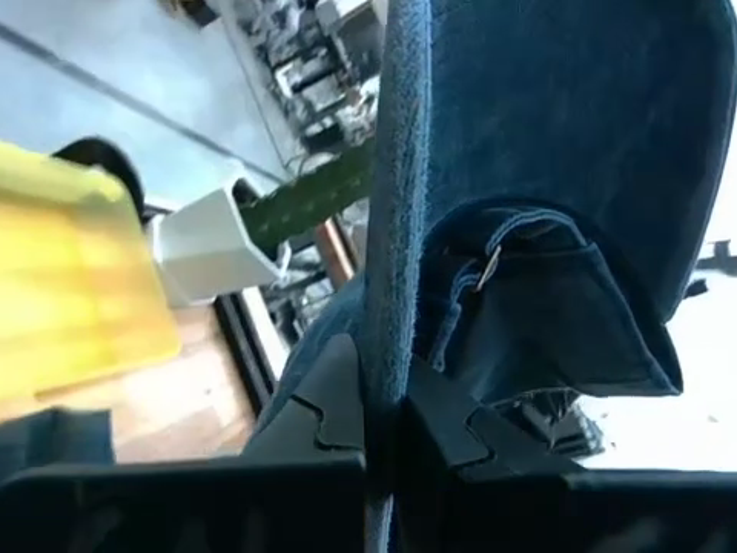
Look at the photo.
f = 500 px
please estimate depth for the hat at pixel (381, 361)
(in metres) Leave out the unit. 0.082
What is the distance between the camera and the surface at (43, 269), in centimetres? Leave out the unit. 44.0
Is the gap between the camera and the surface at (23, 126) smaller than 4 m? yes
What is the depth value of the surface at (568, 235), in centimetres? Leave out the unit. 15.2
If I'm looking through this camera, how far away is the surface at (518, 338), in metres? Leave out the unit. 0.166
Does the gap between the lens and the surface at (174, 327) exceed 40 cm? yes
